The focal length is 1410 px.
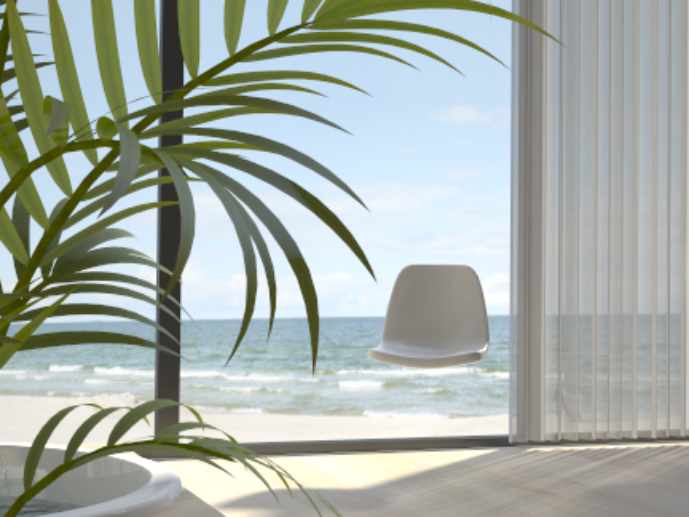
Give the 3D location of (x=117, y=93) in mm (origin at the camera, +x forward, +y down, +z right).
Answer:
(1082, -127, -174)

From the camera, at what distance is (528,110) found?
5.14 m

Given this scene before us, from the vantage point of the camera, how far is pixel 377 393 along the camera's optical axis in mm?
15457

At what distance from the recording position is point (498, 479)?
4.42 meters

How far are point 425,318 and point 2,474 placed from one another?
1.58m

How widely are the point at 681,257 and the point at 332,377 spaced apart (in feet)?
33.6

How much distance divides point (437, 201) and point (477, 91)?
4.26ft

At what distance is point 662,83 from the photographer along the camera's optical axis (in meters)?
5.34

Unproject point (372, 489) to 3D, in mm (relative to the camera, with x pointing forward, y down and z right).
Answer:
(4202, 683, 83)

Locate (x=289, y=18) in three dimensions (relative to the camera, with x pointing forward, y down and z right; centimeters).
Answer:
(1540, -263, -60)

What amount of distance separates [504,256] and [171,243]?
10937 millimetres

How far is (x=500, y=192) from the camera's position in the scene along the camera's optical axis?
15.5 metres

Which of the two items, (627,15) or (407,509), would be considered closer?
(407,509)

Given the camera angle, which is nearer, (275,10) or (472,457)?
(275,10)

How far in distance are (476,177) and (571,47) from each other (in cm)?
1032

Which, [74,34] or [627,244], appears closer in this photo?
[627,244]

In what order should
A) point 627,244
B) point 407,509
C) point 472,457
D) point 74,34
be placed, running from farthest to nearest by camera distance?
point 74,34 > point 627,244 > point 472,457 > point 407,509

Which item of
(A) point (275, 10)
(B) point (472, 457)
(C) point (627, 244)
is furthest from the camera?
(C) point (627, 244)

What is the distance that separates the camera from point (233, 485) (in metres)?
4.25

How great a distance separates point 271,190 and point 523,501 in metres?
11.5

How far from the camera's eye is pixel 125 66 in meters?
15.1

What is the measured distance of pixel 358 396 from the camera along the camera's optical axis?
15.4 m

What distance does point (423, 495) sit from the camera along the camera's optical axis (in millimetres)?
4085
